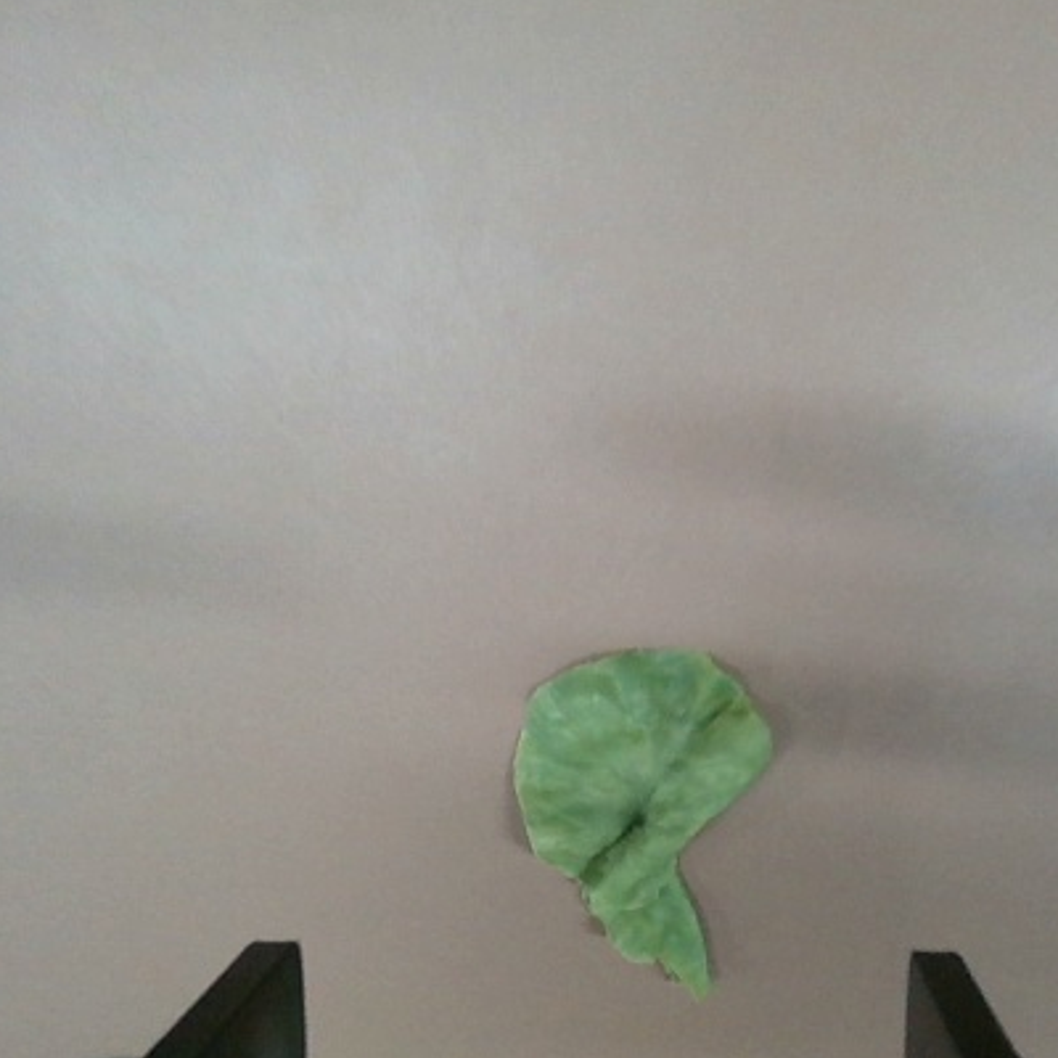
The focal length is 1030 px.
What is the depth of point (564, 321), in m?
0.378
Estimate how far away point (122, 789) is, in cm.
40.8
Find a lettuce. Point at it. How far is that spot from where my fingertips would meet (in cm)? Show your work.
Where the fingertips would meet: pixel (607, 1002), depth: about 16.4 cm
Lettuce: pixel (633, 797), depth: about 41.4 cm
Forward = object depth - fingertip depth = 41.4 - 16.4 = 25.0 cm
Right of the fingertips: about -0.5 cm
Down from the fingertips: about 1.2 cm
Total distance = sqrt(forward^2 + right^2 + down^2) = sqrt(25.0^2 + (-0.5)^2 + 1.2^2) = 25.0 cm
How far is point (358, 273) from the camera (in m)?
0.369
